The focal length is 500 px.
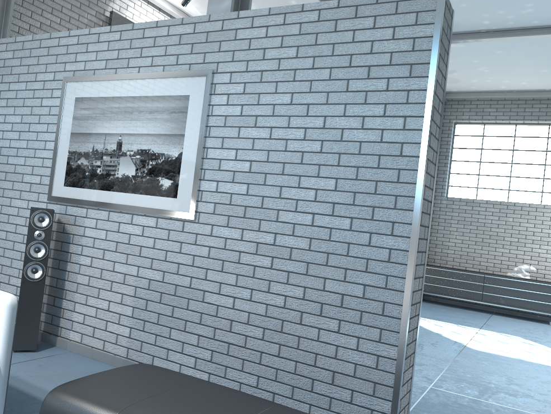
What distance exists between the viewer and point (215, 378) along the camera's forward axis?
3137 millimetres

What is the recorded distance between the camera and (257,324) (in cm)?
303

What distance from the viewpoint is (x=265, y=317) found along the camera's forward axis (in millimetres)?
3002

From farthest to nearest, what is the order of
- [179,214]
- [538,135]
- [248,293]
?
[538,135] > [179,214] > [248,293]

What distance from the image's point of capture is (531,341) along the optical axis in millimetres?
6459

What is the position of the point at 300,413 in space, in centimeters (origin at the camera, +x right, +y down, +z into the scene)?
(11, 90, 216)

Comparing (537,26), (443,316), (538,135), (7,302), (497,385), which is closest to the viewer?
(7,302)

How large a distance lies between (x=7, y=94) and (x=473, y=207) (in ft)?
25.9

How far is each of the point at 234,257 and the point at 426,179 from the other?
126cm

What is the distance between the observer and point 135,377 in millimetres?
2351

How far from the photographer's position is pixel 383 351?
2650 mm

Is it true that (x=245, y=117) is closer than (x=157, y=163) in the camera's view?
Yes

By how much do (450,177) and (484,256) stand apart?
65.1 inches

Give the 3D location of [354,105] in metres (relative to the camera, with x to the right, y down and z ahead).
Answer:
(0.45, -0.58, 2.84)

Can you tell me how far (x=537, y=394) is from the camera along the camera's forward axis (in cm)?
410

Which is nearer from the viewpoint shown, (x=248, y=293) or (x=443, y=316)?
(x=248, y=293)

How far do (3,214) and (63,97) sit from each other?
1.17 m

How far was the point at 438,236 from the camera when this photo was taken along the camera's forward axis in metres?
9.61

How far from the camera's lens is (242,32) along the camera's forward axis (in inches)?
128

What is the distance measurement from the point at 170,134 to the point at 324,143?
1.16 metres

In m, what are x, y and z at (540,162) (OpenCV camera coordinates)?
(4.82, -0.81, 9.05)

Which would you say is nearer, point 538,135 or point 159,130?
point 159,130

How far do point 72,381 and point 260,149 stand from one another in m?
1.66
